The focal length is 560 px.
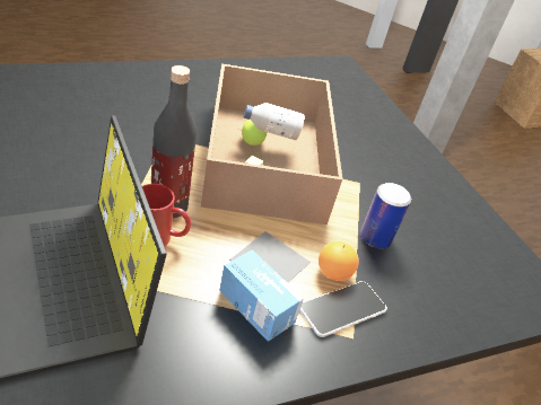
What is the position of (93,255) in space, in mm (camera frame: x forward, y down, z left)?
(968, 92, 307)

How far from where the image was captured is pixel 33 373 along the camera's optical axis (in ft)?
2.63

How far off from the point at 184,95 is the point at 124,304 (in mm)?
357

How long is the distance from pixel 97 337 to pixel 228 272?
0.23 metres

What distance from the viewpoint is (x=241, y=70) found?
133.7cm

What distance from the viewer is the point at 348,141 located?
1.40 metres

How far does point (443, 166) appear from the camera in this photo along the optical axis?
1.39 meters

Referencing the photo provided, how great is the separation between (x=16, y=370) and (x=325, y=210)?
2.036ft

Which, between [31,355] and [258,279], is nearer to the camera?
[31,355]

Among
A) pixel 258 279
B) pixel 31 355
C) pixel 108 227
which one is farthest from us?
pixel 108 227

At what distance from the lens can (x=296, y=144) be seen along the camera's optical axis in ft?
4.41

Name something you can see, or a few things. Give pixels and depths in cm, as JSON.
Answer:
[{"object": "can", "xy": [385, 216], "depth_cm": 107.1}, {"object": "bottle", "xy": [175, 141], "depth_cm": 96.5}, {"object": "phone", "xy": [342, 308], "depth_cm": 98.7}, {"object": "box", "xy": [260, 295], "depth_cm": 89.9}]

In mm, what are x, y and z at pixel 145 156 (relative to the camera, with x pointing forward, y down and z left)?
(1215, -101, 272)

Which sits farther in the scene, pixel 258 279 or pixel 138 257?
pixel 258 279

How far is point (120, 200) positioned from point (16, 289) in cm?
21.5

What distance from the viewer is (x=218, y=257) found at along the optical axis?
3.387 ft

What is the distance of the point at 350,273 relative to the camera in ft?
3.32

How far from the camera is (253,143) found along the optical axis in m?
1.29
